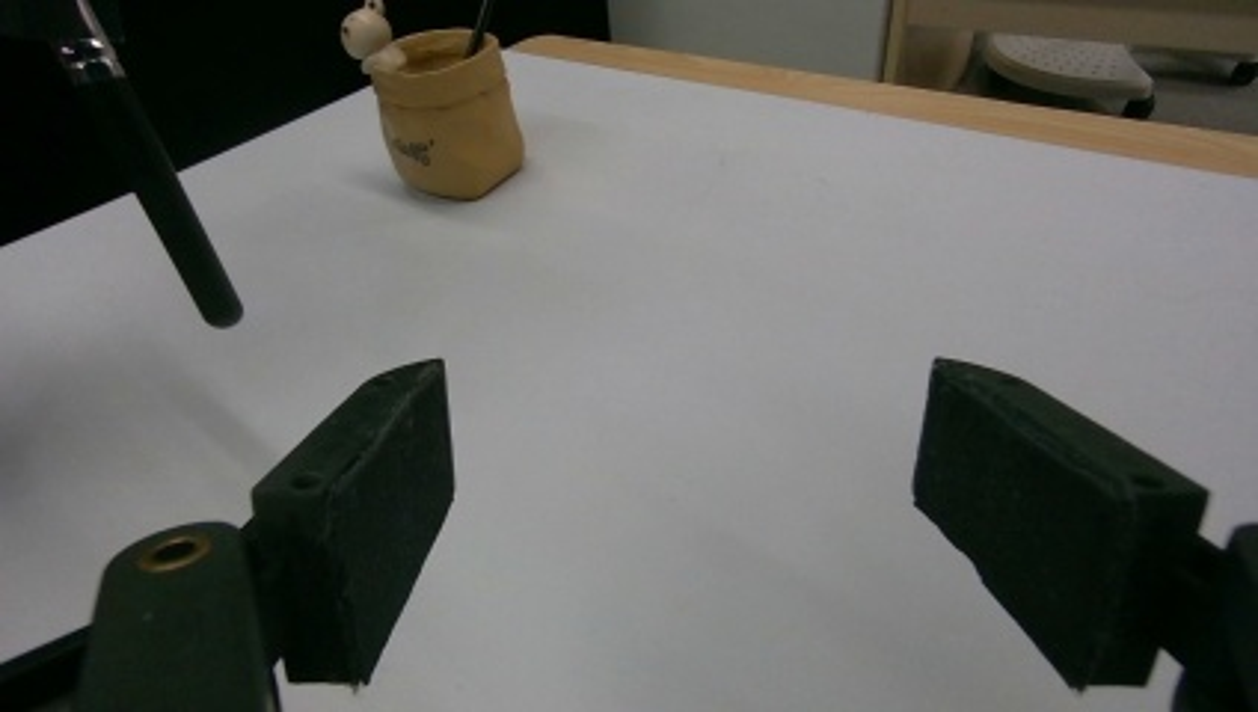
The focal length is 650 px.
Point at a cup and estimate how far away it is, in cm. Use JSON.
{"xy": [443, 90], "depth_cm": 34.2}
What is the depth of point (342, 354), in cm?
29.5
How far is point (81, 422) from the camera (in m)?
0.282
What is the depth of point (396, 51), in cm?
35.7
